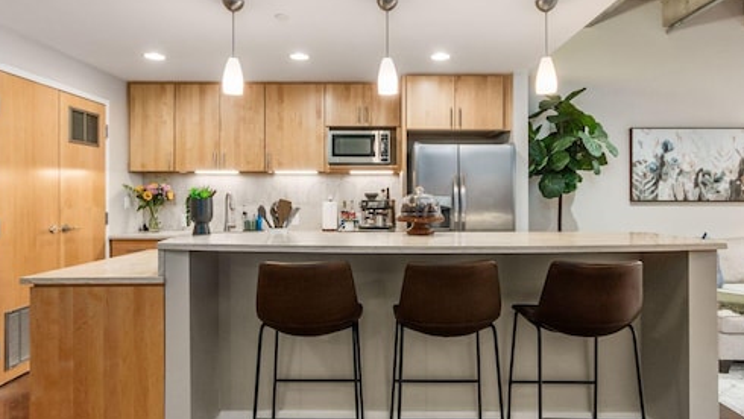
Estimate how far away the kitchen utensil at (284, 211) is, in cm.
286.1
